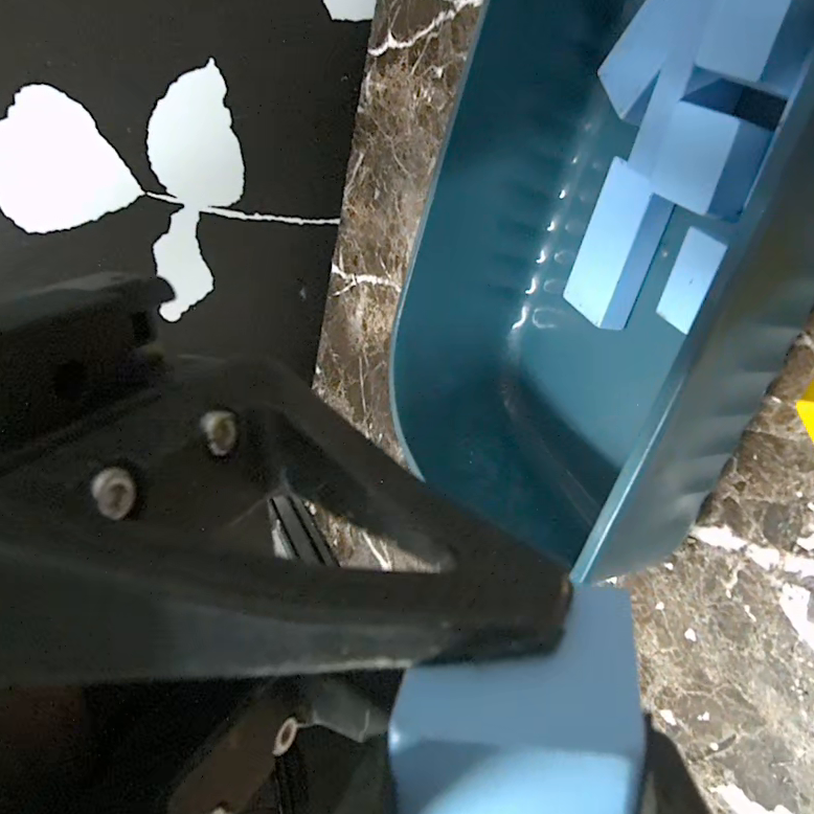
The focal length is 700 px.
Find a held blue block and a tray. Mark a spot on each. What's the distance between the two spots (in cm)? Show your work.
Held blue block: pixel (514, 775), depth ≈ 8.1 cm
Tray: pixel (739, 388), depth ≈ 21.8 cm
Gap across the image ≈ 8.0 cm
Depth gap = 21.8 − 8.1 = 13.7 cm
Straight-line distance = √(gap across the image² + depth gap²) = √(8.0² + 13.7²) = 15.9 cm
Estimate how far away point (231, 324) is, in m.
0.625
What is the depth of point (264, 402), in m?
0.126
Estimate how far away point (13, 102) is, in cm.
49.6
